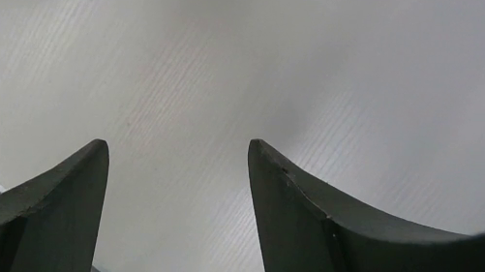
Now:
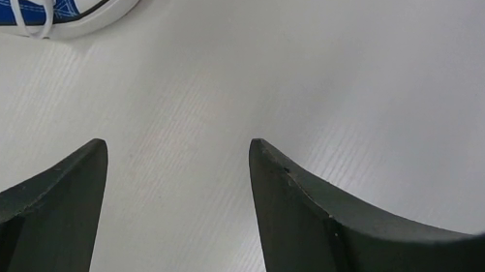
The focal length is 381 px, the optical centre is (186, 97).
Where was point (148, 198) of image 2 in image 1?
[144, 169]
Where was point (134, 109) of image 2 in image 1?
[134, 75]
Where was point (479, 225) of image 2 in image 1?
[483, 224]
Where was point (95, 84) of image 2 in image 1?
[93, 44]
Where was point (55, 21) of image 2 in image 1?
moved
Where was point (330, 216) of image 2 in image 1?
on the gripper
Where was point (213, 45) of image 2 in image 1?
[225, 11]
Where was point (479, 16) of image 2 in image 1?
out of view
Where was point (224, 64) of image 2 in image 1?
[235, 34]
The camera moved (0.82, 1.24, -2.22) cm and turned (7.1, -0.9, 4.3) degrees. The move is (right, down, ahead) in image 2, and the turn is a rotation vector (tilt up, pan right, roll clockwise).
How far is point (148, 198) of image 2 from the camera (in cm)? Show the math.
Same point in image 1: (144, 169)
Lens distortion: small
Corrected for the turn = (144, 169) rotated by (-7.1, 0.9, -4.3) degrees = (156, 222)
Shift in y = 222 - 198 = 24 px
Pixels from centre = 222 - 97 = 125 px
Depth = (focal length * move down - pixels from centre * move ahead) / shift = (381 * 1.24 - 125 * (-2.22)) / 24 = (472.44 - (-277.5)) / 24 = 749.94 / 24 = 31.2 cm
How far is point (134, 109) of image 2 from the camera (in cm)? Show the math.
Same point in image 1: (134, 75)
Lens distortion: small
Corrected for the turn = (134, 75) rotated by (-7.1, 0.9, -4.3) degrees = (140, 126)
Shift in y = 126 - 109 = 17 px
Pixels from centre = 126 - 97 = 29 px
Depth = (focal length * move down - pixels from centre * move ahead) / shift = (381 * 1.24 - 29 * (-2.22)) / 17 = (472.44 - (-64.38)) / 17 = 536.82 / 17 = 31.6 cm
